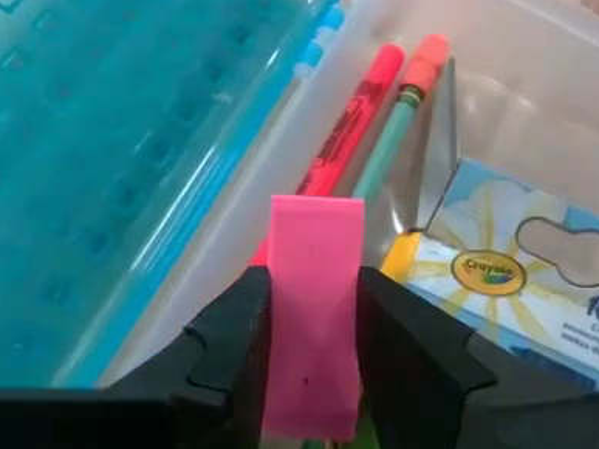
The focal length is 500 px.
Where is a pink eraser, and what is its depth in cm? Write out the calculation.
Position in the image: (318, 223)
Opposite edges: (311, 436), (317, 196)
Size in the image = √((317 - 311)² + (436 - 196)²) = 240 px
True size ≈ 4.6 cm
Distance from the camera = focal length · true size / size in the image = 500 · 4.6 / 240 = 9.6 cm
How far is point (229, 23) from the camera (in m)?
0.18
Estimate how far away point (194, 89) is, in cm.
16.9
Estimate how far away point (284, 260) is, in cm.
9.5
